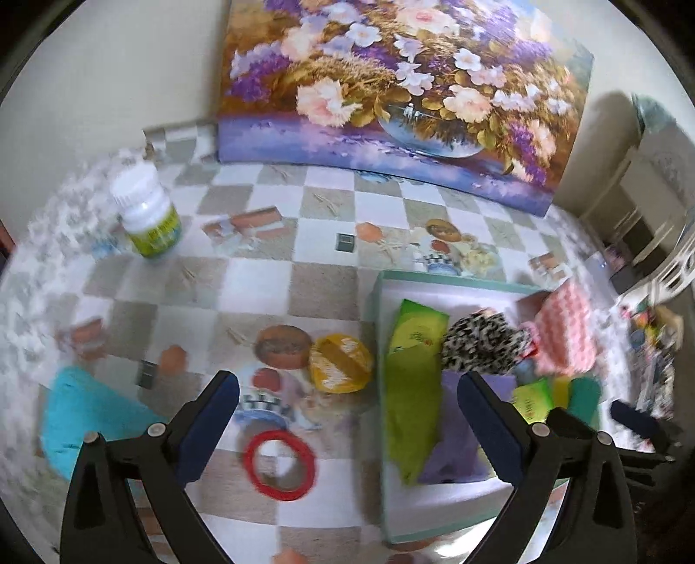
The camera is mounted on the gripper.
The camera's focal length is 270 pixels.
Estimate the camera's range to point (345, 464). 18.0 cm
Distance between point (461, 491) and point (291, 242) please 29.7 cm
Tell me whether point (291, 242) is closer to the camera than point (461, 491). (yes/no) No
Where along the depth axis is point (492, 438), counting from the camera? 7.3 cm
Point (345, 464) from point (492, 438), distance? 14.3 cm
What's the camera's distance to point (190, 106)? 32.4 cm
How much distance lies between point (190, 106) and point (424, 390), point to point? 55.7 cm
